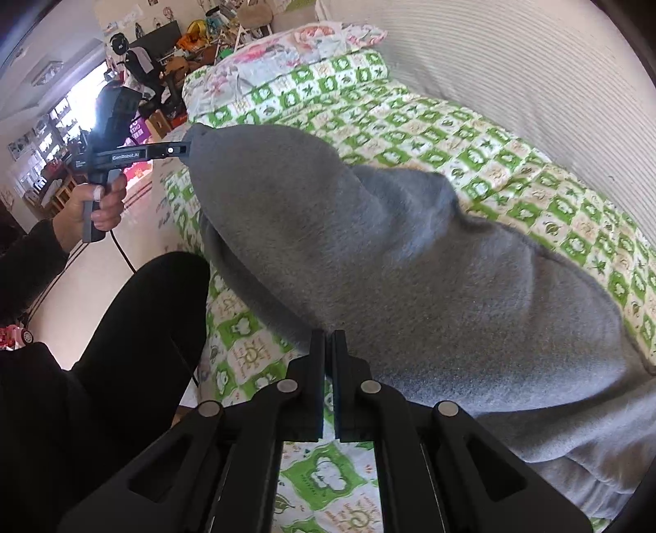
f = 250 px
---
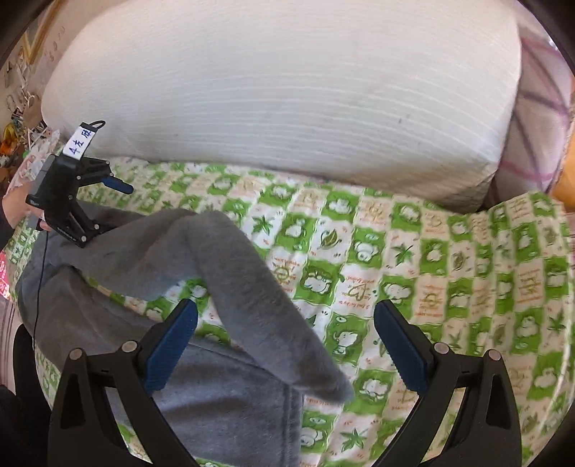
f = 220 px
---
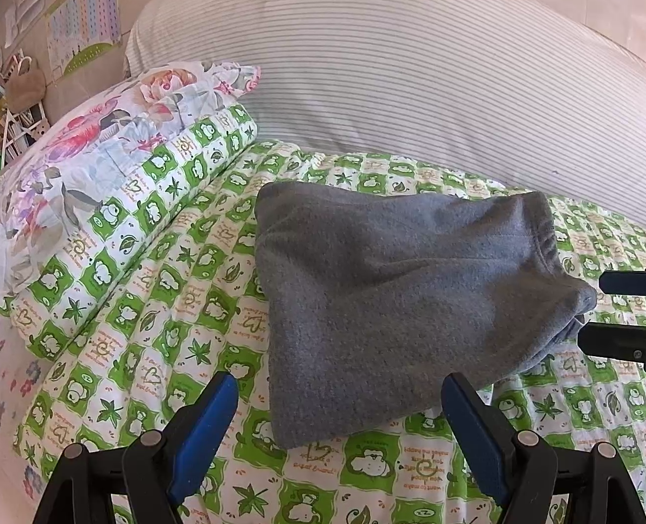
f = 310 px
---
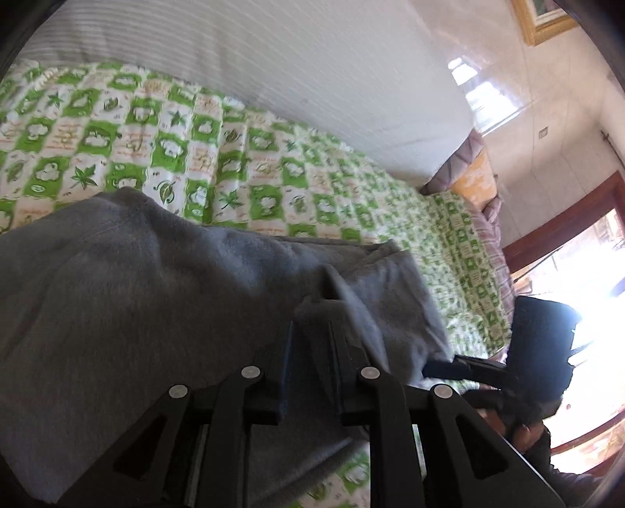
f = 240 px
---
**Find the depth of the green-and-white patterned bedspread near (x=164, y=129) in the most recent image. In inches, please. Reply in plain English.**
The depth of the green-and-white patterned bedspread near (x=164, y=129) in the most recent image is 7.1in.

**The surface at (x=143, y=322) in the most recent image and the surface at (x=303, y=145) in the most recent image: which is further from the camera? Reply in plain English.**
Between the surface at (x=143, y=322) in the most recent image and the surface at (x=303, y=145) in the most recent image, the greater distance from the camera belongs to the surface at (x=303, y=145) in the most recent image.

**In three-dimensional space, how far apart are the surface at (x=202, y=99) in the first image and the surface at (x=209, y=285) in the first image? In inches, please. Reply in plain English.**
The direct distance between the surface at (x=202, y=99) in the first image and the surface at (x=209, y=285) in the first image works out to 15.0in.

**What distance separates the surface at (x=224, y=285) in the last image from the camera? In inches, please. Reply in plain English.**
Measured from the camera, the surface at (x=224, y=285) in the last image is 5.7in away.

